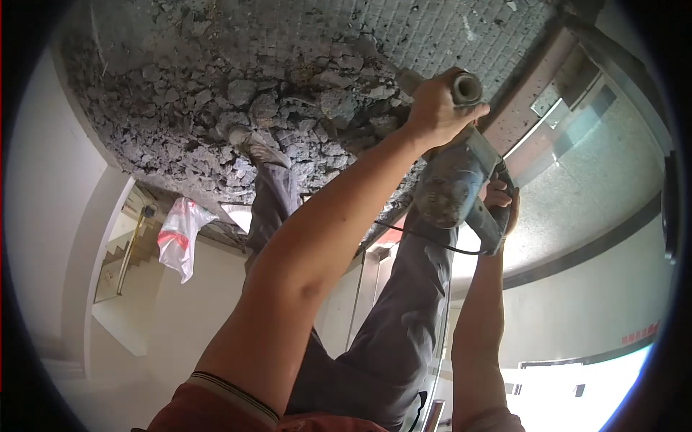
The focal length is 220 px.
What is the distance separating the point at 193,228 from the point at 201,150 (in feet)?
2.837

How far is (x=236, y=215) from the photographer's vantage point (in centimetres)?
141.9

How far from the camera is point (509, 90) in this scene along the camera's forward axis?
376mm

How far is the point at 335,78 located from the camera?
1.589 feet

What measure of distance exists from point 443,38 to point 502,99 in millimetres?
217

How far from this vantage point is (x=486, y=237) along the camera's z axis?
1.080ft

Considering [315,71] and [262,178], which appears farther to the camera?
[262,178]

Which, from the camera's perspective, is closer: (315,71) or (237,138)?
(315,71)

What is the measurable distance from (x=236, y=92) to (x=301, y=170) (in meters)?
0.406

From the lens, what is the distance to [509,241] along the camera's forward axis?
42.41 inches

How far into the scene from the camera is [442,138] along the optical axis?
0.251 m

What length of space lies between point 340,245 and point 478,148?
0.981ft

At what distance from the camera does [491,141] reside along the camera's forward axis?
0.502 m

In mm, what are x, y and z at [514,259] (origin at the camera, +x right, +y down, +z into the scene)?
(1344, 413, 1304)

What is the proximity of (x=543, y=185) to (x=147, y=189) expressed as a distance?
2.936 metres

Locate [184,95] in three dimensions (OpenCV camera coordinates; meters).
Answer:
(-0.587, -0.414, 0.584)

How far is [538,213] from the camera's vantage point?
30.53 inches

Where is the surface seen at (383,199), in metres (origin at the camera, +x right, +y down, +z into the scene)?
(0.048, -0.009, 0.256)

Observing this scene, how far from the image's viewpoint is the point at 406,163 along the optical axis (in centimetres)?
25.5

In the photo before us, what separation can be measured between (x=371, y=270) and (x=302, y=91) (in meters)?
1.207
